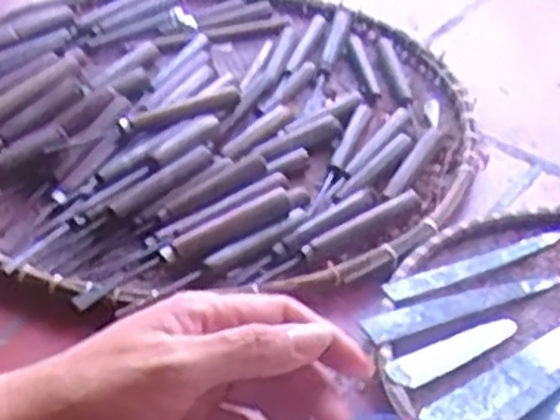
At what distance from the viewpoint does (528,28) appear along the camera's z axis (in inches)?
37.34

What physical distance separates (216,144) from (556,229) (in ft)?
0.99

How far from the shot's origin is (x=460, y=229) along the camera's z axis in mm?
730

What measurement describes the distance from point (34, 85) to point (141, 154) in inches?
6.13

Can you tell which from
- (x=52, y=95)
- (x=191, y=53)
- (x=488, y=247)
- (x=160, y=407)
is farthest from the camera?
(x=191, y=53)

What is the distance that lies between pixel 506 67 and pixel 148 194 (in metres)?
0.42

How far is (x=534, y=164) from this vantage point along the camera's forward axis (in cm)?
81.9

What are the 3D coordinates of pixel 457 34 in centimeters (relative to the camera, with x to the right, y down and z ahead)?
(20.2, -20.0, 100.9)

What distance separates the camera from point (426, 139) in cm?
82.6

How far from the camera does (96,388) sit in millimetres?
317

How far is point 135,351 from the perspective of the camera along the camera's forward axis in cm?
32.5

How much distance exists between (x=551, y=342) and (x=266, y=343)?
0.39 m

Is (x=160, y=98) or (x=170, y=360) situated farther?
(x=160, y=98)

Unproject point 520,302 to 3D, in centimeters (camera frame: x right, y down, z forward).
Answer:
(18.7, 7.2, 68.3)

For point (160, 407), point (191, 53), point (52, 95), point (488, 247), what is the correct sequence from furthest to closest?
point (191, 53) > point (52, 95) > point (488, 247) > point (160, 407)

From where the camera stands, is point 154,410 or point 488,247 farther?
point 488,247

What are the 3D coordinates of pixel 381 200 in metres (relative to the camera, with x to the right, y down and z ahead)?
(0.087, -0.008, 0.760)

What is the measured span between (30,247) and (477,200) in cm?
37.0

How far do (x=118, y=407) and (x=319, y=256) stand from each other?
0.40m

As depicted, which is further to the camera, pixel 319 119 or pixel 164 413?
pixel 319 119

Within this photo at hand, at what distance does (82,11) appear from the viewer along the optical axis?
1.00 meters

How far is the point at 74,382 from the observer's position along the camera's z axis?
320 millimetres

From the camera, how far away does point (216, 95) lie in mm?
850
